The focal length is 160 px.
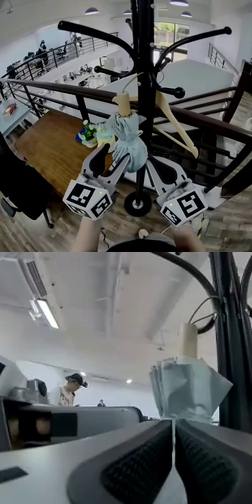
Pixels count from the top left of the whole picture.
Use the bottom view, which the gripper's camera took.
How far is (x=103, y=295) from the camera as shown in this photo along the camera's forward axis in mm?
3203

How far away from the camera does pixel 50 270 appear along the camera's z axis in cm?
263.6

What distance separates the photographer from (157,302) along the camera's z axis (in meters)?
3.25

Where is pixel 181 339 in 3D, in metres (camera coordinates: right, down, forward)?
(0.077, -0.054, 0.220)

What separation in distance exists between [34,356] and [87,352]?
1.41 m

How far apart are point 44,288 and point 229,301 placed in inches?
118.45

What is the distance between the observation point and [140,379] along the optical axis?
4.87 meters

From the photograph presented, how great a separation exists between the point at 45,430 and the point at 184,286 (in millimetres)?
3167

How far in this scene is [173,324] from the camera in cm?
392.5

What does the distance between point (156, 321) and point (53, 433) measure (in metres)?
4.11

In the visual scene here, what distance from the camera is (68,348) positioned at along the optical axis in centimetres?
468.5

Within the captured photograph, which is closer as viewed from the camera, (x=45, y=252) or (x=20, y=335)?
(x=45, y=252)

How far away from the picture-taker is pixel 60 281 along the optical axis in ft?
9.55

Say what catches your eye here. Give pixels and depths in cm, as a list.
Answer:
- umbrella [186, 385]: 15.3 cm
- stand [227, 304]: 19.0 cm

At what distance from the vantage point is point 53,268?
2609 mm

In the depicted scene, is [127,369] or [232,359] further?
[127,369]

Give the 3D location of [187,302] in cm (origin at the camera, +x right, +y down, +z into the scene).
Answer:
(125.5, -156.4, 303.4)

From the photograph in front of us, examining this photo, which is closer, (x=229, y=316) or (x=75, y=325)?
(x=229, y=316)
